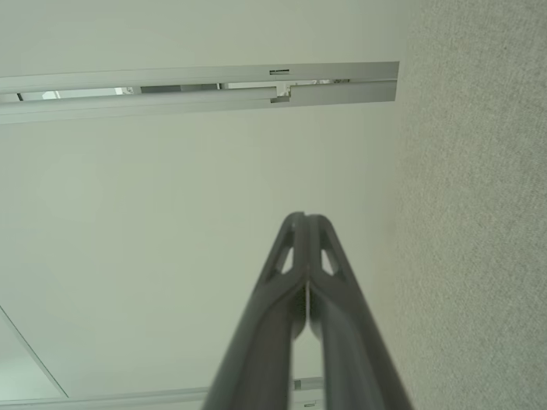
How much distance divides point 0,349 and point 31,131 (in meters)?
0.67

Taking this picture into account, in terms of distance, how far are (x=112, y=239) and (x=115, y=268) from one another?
3.61 inches

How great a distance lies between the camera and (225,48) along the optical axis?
668 millimetres

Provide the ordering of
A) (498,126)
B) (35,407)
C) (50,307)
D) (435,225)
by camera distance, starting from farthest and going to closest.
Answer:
(35,407), (50,307), (435,225), (498,126)

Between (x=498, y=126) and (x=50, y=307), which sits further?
(x=50, y=307)

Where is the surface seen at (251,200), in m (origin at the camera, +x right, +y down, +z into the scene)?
(-0.046, -0.011, 0.811)

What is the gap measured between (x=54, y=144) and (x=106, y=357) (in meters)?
0.65

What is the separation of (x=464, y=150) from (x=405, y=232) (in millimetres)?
148

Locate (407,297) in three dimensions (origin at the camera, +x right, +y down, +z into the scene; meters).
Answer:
(0.137, 0.095, 0.390)

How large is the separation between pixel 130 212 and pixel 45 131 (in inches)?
8.56

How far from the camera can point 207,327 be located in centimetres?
103.9

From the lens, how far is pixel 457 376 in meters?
0.28

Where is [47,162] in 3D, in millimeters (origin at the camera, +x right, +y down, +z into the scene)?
(-429, -82, 740)

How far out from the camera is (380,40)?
649 mm

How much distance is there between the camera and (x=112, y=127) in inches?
27.82

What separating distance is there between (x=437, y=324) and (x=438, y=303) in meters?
0.02

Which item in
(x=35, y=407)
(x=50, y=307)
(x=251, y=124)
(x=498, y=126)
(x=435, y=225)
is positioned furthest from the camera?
(x=35, y=407)

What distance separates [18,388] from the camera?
1.12 metres

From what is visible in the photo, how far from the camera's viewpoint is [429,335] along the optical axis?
1.086 ft

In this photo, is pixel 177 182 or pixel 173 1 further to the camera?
pixel 177 182

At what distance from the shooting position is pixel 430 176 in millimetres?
315

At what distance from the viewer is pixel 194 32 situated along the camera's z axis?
25.67 inches

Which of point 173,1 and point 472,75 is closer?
point 472,75
